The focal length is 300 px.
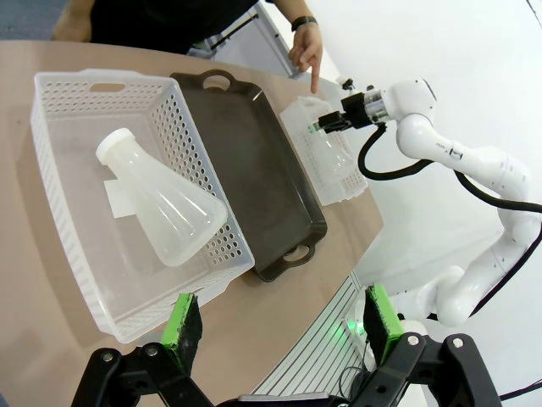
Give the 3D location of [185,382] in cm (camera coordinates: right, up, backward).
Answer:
(-2.7, -4.8, -7.8)

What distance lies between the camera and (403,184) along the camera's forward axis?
1571mm

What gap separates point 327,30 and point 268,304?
174.0 centimetres

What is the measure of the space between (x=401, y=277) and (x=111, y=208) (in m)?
1.64

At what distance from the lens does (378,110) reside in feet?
2.22

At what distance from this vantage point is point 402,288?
65.09 inches

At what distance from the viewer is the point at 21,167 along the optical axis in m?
0.26

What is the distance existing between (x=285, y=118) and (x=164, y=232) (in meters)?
0.53

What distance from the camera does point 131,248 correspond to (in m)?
0.35

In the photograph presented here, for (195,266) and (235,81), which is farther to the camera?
(235,81)

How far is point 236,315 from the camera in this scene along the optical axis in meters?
0.45

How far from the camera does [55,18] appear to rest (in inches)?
42.70

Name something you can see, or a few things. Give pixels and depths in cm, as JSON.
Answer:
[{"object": "desk", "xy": [34, 298], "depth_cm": 23.2}, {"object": "brown tray", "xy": [254, 170], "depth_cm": 60.7}]

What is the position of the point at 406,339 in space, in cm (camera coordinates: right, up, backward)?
(4.7, -4.4, -9.8)

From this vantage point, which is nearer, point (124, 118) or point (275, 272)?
point (124, 118)

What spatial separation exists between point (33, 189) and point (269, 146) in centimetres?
50.9

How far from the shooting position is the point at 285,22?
122.1 cm

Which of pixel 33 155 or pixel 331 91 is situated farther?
pixel 331 91
